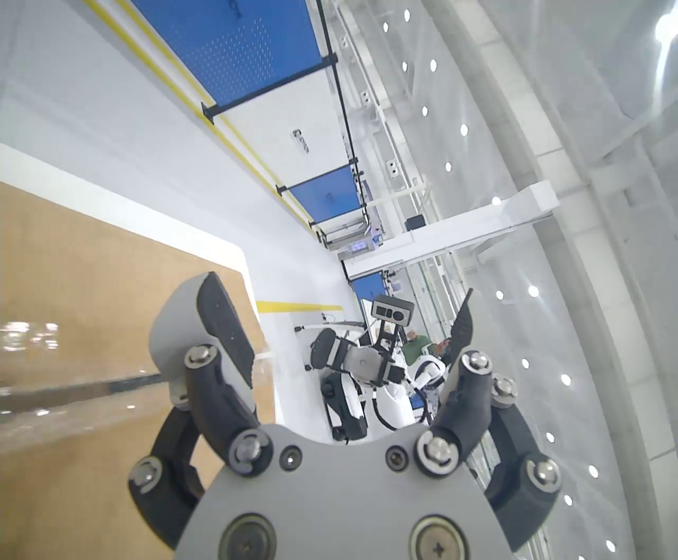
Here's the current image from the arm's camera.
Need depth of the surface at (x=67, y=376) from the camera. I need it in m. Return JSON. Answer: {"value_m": 0.12}
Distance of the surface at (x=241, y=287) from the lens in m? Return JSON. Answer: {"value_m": 0.35}
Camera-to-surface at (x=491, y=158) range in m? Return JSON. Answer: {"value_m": 5.78}
